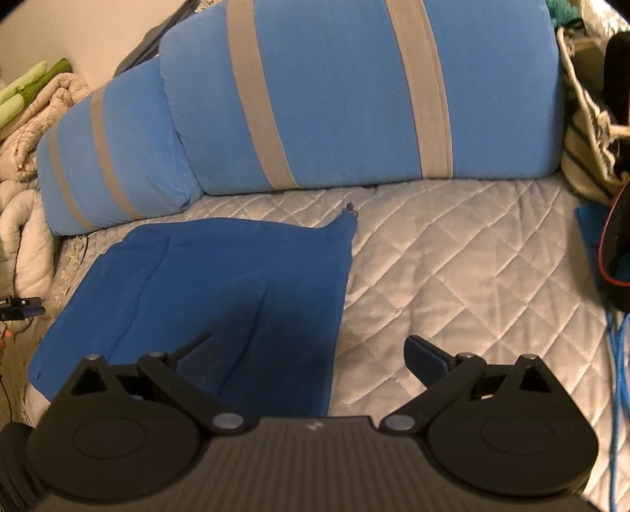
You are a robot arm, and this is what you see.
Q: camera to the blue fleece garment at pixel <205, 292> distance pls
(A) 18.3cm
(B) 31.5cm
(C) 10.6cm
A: (B) 31.5cm
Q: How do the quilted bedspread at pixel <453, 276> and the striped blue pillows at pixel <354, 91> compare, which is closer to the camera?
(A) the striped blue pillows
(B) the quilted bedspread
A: (B) the quilted bedspread
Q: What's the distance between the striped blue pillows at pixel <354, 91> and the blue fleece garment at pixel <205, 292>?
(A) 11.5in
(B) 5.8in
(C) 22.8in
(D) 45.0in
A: (A) 11.5in
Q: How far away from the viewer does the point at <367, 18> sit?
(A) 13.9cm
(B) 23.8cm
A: (B) 23.8cm
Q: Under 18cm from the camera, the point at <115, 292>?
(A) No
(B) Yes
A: (A) No
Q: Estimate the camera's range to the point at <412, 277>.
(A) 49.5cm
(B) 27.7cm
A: (B) 27.7cm
